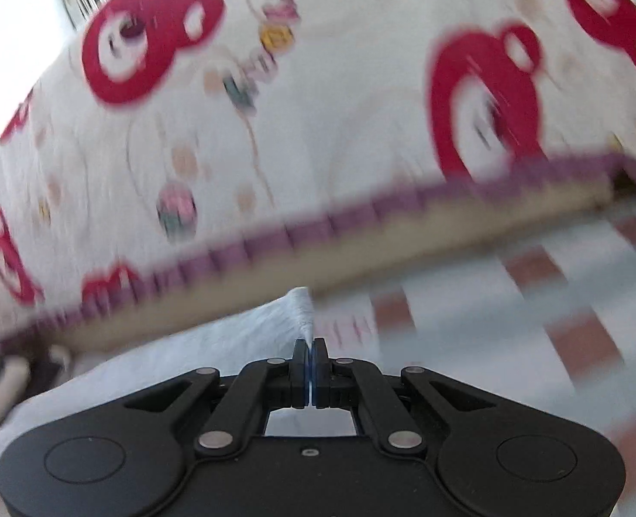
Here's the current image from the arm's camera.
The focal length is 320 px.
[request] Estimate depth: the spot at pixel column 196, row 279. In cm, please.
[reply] 46.7 cm.
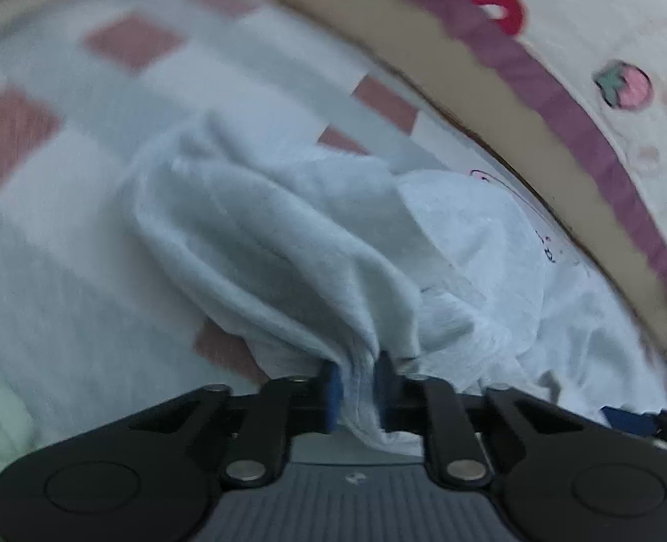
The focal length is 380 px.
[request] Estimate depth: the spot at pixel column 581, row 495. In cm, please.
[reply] 4.6 cm.
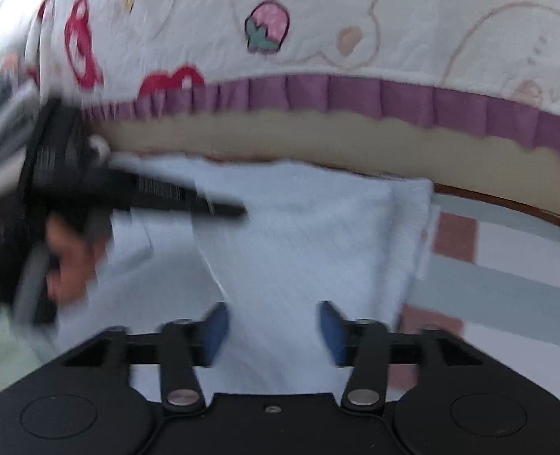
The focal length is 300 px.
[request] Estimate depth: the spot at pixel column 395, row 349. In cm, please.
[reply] 8.2 cm.
